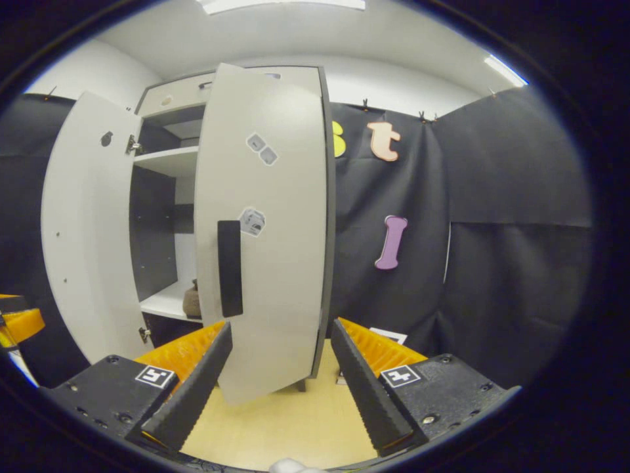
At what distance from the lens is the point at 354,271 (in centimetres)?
99.6

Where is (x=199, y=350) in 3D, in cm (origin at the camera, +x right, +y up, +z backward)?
(-6.3, -7.5, -8.9)

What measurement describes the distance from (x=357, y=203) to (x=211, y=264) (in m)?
0.830

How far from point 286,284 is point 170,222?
0.526 meters

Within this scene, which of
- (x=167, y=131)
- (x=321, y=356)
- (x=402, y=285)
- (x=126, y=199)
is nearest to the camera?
(x=126, y=199)

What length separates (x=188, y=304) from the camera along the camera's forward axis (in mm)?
390

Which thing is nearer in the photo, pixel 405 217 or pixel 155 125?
pixel 155 125

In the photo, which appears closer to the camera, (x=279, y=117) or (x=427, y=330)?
(x=279, y=117)

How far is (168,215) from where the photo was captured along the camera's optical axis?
58.7cm

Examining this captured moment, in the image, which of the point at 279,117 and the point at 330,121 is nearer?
the point at 279,117

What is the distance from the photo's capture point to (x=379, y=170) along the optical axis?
39.59 inches

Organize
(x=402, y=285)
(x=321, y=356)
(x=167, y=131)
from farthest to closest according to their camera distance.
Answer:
(x=402, y=285) > (x=321, y=356) > (x=167, y=131)

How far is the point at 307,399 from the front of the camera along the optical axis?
0.457m

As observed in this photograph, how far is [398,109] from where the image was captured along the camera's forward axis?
1023 mm

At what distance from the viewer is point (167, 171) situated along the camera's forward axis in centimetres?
49.8

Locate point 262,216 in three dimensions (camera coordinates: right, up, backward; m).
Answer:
(-0.086, 0.038, -0.339)

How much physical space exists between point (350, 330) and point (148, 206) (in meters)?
0.624

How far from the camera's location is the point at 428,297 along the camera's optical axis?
3.352 ft

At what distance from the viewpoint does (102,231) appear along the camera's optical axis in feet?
0.864

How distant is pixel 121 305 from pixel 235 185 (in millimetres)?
421

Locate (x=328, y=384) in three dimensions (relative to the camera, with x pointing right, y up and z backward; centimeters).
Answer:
(7.5, -55.9, -53.9)

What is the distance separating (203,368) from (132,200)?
0.536 m

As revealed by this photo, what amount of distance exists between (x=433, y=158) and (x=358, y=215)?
0.645 metres
